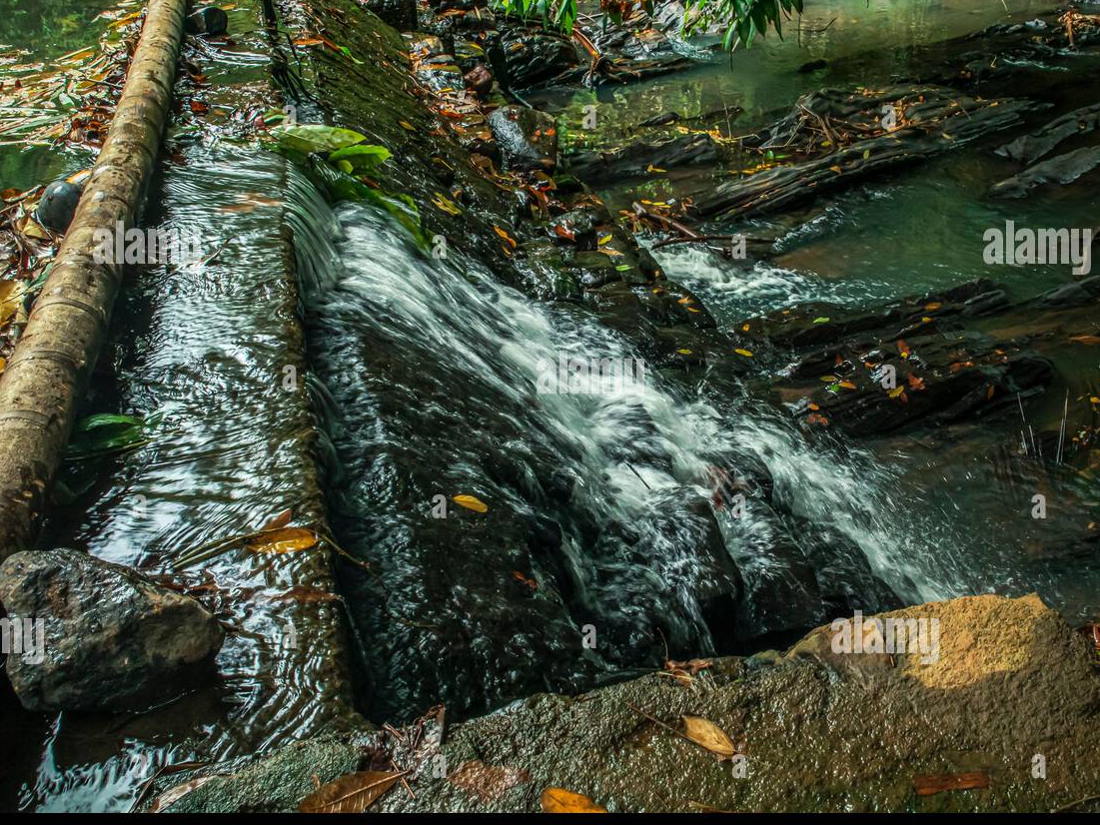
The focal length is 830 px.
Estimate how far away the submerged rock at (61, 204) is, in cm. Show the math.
Edges: (65, 180), (48, 229)
Physical span ≈ 26.2 cm
Apparent span = √((65 - 48)² + (229 - 180)²) = 52 px
Distance = focal length · physical span / apparent span = 830 · 26.2 / 52 = 418.2 cm
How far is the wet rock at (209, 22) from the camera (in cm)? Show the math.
Edges: (185, 20), (228, 20)
Physical span ≈ 36.7 cm
Apparent span = 228 - 185 = 43 px
Distance = focal length · physical span / apparent span = 830 · 36.7 / 43 = 708.4 cm
